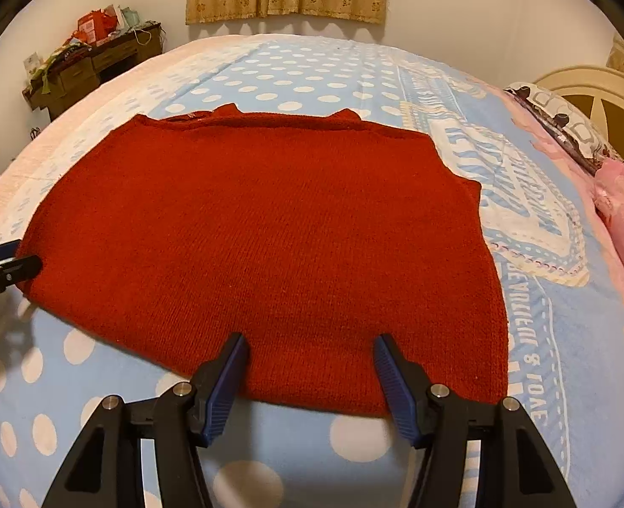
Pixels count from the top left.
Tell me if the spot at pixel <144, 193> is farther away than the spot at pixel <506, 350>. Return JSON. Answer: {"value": true}
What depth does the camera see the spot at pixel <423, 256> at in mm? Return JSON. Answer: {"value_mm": 145}
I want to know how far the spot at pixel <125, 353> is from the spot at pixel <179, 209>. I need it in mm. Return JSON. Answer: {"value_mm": 101}
